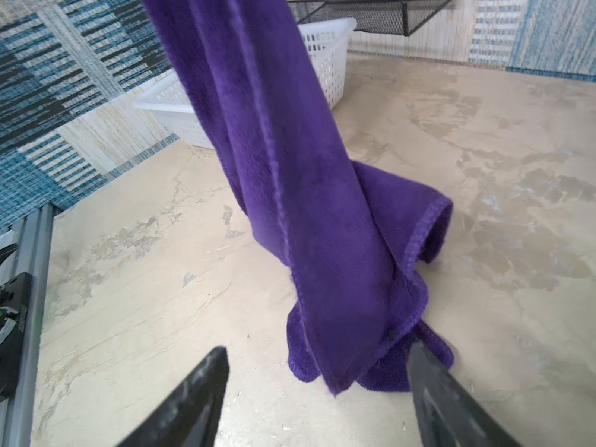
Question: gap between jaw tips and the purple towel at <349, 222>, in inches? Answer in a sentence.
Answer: The straight-line distance between the gripper tips and the purple towel at <349, 222> is 2.4 in.

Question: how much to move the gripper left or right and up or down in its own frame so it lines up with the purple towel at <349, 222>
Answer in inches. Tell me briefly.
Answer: Shift 0.7 in right and 1.1 in up.

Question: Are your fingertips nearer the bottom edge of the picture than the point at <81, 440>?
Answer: No.

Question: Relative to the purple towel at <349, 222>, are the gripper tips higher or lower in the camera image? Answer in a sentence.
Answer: The gripper tips are lower in the camera image.

